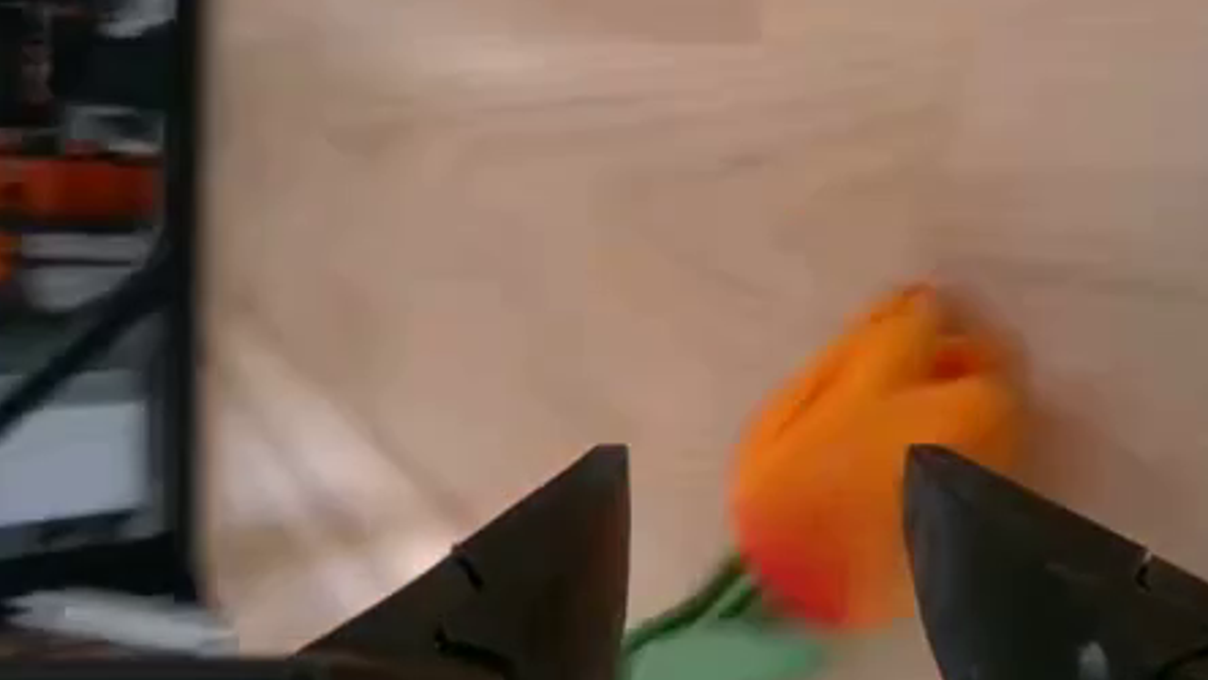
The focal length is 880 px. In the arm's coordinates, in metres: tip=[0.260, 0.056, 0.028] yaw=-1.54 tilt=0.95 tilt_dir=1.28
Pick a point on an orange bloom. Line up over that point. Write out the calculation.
Orange bloom: pixel (861, 458)
Where the gripper would land: (828, 466)
Offset right in the image: about 0.002 m
Offset up in the image: about 0.001 m
Image right, in the arm's axes = (cos(yaw), sin(yaw)) = (cos(-1.54), sin(-1.54)) = (0.031, -1.000)
Image up, in the arm's axes = (-sin(yaw), cos(yaw)) = (1.000, 0.031)
Move = offset right * image right + offset up * image up = 0.002 * (0.031, -1.000) + 0.001 * (1.000, 0.031) = (0.001, -0.002) m
New position = tip + move = (0.260, 0.056) + (0.001, -0.002) = (0.261, 0.054) m
Distance to move = sqrt(0.001^2 + (-0.002)^2) = 0.002 m
Lined up before moving (within 0.02 m)? 0.002 < 0.02, so yes
